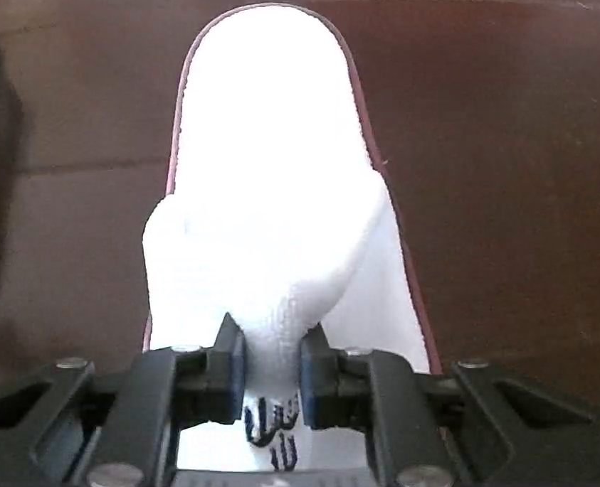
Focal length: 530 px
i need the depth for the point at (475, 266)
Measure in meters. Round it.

About 0.26 meters.

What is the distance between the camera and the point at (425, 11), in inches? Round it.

Around 12 inches.

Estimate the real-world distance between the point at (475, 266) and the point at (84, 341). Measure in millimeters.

Just about 197 millimeters.

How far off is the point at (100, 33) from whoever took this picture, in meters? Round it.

Depth: 0.31 meters.

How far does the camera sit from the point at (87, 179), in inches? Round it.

11 inches from the camera.

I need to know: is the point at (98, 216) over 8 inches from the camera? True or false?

True

